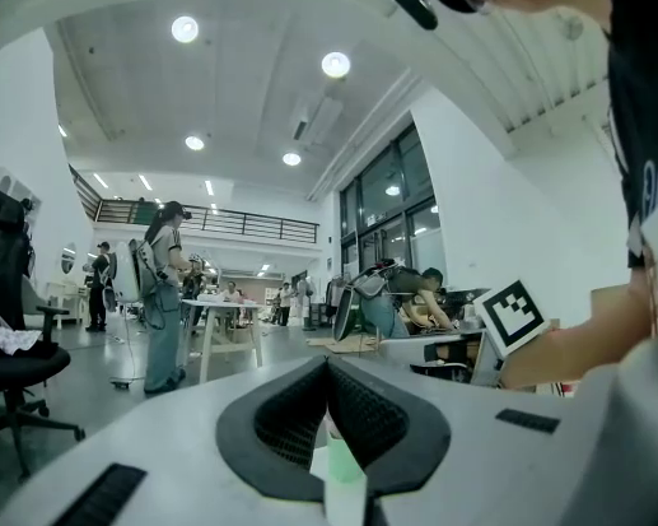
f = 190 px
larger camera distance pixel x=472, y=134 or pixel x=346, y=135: pixel x=346, y=135
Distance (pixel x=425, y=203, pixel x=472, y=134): 1.44 meters
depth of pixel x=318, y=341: 3.62 meters
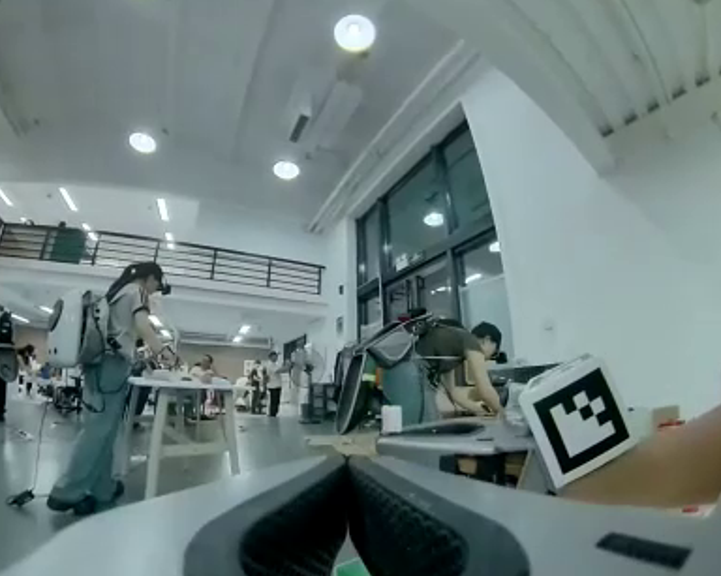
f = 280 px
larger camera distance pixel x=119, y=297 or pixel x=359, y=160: pixel x=359, y=160
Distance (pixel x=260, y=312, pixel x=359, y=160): 3.77 meters
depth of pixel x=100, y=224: 5.67 meters
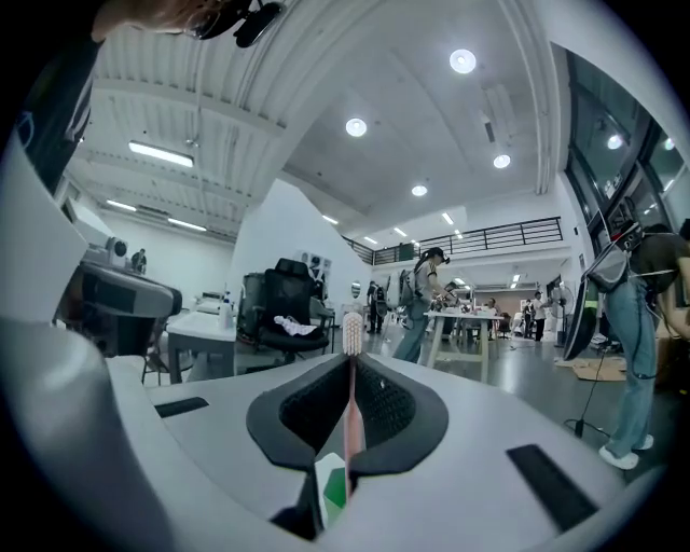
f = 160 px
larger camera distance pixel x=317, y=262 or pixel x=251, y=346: pixel x=317, y=262
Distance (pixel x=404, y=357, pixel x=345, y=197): 7.31 meters
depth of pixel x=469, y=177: 4.77 meters
